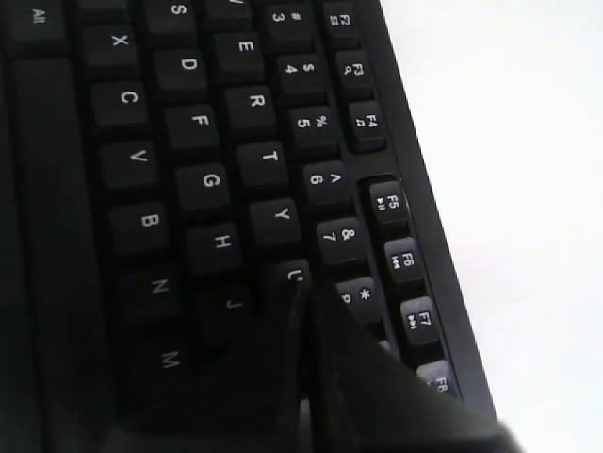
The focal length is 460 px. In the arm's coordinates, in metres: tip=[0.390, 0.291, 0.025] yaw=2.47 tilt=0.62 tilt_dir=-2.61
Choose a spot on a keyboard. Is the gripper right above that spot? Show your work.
Keyboard: pixel (189, 170)
Spot straight below the gripper: (292, 335)
Offset right in the picture ≈ -0.032 m
Offset up in the picture ≈ 0.047 m
Picture right, in the arm's axes = (cos(yaw), sin(yaw)) = (cos(2.47), sin(2.47)) = (-0.783, 0.622)
Picture up, in the arm's axes = (-sin(yaw), cos(yaw)) = (-0.622, -0.783)
Move = offset right × picture right + offset up × picture up = -0.032 × (-0.783, 0.622) + 0.047 × (-0.622, -0.783) = (-0.004, -0.057) m
New position = tip + move = (0.390, 0.291) + (-0.004, -0.057) = (0.386, 0.234) m
Length of the move = √((-0.004)² + (-0.057)²) = 0.057 m
Lined up (within 0.02 m)? 0.057 ≥ 0.02, so no
